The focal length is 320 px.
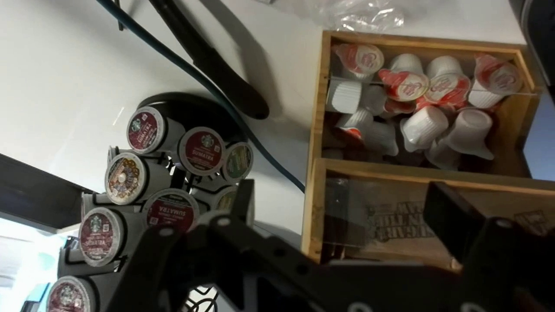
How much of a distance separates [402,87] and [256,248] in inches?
8.62

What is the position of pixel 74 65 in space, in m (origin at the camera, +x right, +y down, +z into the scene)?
(-0.220, -0.098, 0.343)

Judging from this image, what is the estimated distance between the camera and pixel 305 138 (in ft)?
1.33

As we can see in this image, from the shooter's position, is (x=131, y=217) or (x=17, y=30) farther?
(x=17, y=30)

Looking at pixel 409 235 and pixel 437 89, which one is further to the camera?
pixel 437 89

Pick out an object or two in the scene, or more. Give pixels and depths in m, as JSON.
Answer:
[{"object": "pod carousel", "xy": [169, 212], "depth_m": 0.284}]

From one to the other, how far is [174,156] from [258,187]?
22.5 cm

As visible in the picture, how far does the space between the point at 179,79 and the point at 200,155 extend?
0.297 feet

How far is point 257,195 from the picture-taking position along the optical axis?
0.57 metres

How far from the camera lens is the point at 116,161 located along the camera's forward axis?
30.8 centimetres

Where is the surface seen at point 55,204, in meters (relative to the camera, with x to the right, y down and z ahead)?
(-0.794, 0.170, 1.131)

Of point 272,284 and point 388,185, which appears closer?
point 272,284

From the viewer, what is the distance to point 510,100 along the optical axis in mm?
255

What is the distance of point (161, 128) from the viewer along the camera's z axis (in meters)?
0.32

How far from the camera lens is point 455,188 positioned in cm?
18.9

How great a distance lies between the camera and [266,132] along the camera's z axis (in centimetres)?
40.2

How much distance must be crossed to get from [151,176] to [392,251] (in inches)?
8.80

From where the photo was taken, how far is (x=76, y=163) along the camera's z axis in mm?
562
